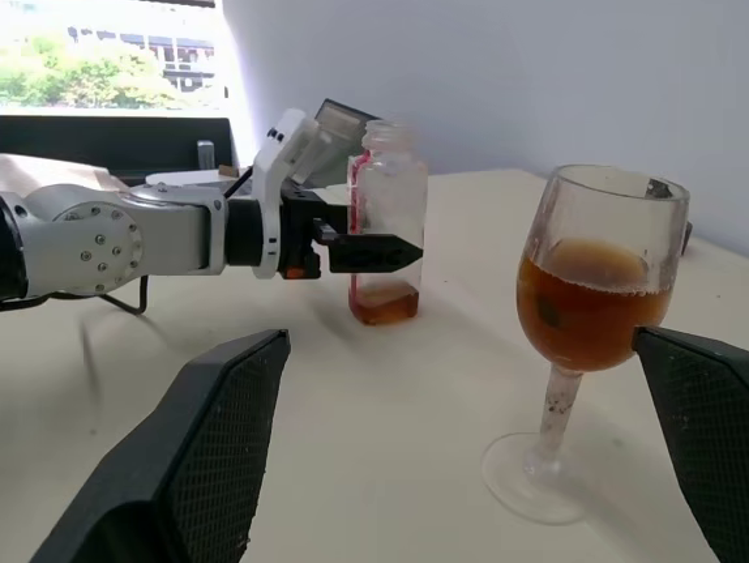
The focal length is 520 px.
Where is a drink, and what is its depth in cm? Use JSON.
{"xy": [581, 303], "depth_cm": 22.9}
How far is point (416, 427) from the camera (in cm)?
34.1
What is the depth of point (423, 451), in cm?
32.2
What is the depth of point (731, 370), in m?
0.07
